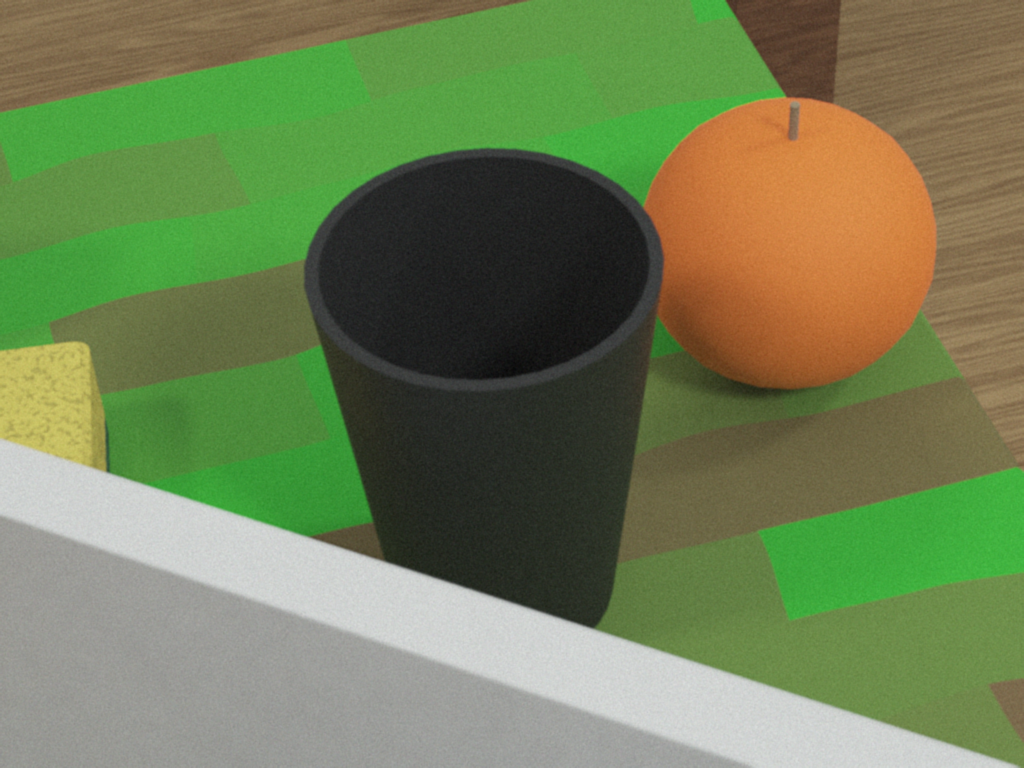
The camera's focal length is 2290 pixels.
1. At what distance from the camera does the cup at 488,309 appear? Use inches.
21 inches.
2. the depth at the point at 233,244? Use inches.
25 inches.
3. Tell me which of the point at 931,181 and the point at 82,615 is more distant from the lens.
The point at 931,181.
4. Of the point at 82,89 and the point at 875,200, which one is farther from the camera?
The point at 82,89.
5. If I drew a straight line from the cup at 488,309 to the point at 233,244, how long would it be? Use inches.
5 inches.
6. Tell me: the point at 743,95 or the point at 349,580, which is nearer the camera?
The point at 349,580.
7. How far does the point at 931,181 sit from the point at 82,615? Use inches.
57 inches.
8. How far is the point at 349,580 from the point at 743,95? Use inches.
15 inches.
